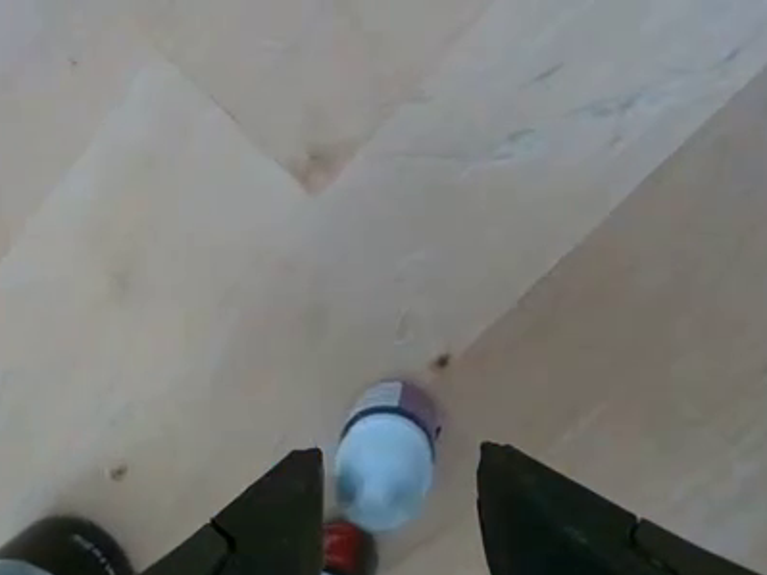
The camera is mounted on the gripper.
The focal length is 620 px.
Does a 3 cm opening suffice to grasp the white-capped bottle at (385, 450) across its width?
yes

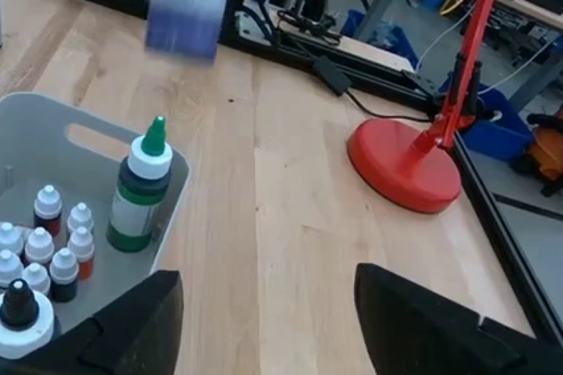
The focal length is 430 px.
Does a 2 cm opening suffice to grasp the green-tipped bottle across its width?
no

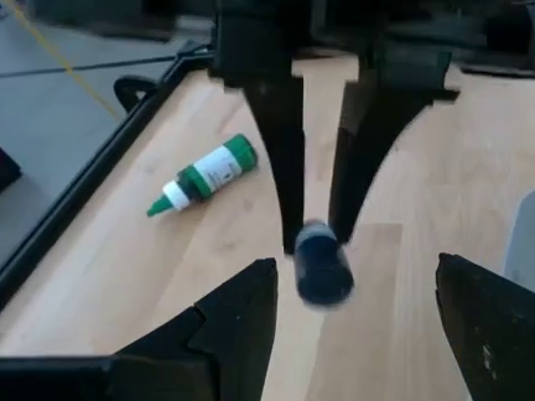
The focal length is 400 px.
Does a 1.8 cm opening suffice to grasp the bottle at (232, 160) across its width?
no

